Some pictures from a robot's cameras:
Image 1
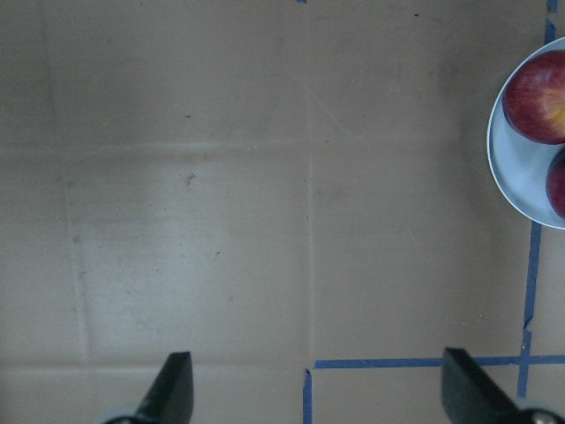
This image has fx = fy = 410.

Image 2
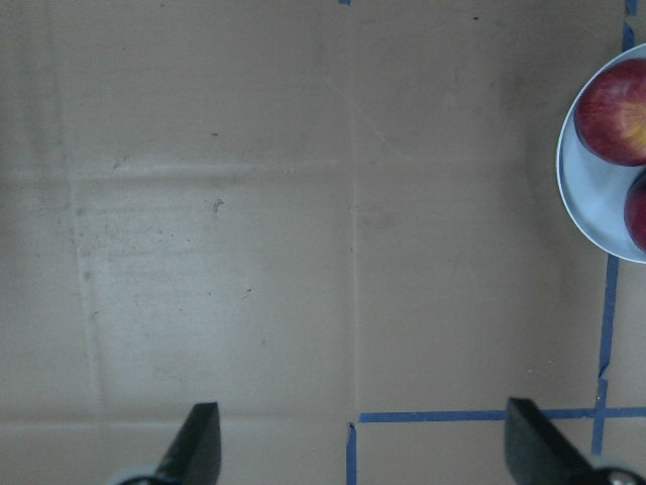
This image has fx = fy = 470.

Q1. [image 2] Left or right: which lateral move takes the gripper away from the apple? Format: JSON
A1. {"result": "left"}

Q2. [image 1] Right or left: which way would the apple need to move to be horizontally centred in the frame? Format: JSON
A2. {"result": "left"}

